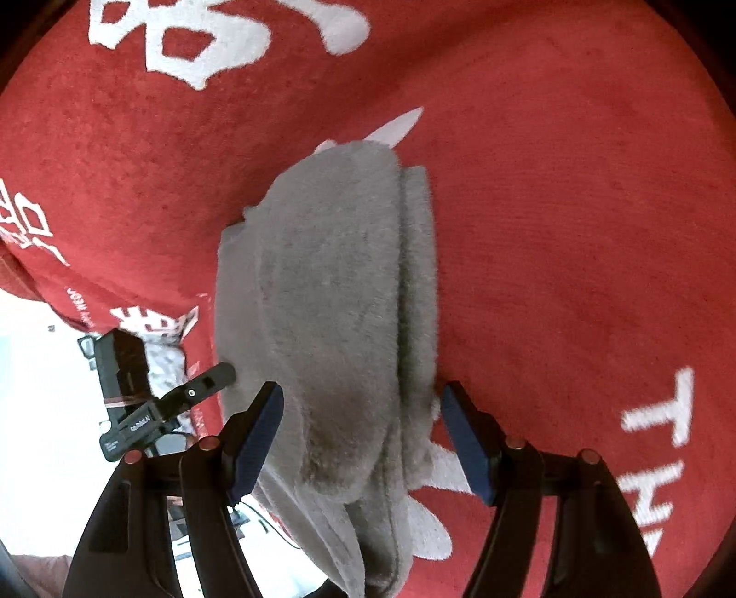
<question>Where along the depth axis is the point at (486, 515), counting from the camera? No need to be exact.</question>
<answer>10 centimetres</answer>
<question>How far away does the point at (301, 353) sit from the point where this was shot? No need to be exact.</question>
<answer>13 centimetres</answer>
<question>What's the 3D distance the point at (486, 515) to the point at (301, 353)? No need to be exact.</question>
<answer>12 centimetres</answer>
<question>Pick the farther one: the point at (178, 348) or the point at (478, 389).</question>
<answer>the point at (178, 348)</answer>
<question>Estimate the real-world distance between the point at (178, 348) and the point at (489, 364). No need to be exact.</question>
<answer>95 centimetres</answer>
<question>What's the as-the-crow-flies distance from the point at (269, 401) to the point at (366, 452)? No need to be exact.</question>
<answer>4 centimetres</answer>
<question>Estimate how far from the lens the point at (366, 452) is. No need to be exact.</question>
<answer>11 centimetres</answer>
